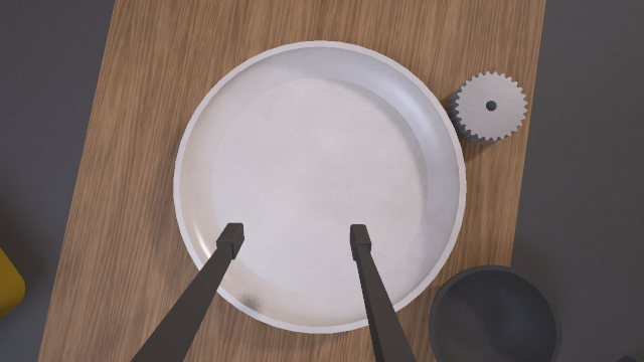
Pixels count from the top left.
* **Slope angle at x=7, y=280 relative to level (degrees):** 90 degrees
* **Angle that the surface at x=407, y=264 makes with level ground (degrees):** 29 degrees
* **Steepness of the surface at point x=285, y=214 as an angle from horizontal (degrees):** 0 degrees
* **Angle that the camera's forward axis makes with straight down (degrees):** 4 degrees
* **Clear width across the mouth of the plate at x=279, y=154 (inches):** 7 inches
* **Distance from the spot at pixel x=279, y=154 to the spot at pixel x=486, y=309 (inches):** 7 inches
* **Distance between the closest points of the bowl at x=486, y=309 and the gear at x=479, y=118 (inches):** 3 inches
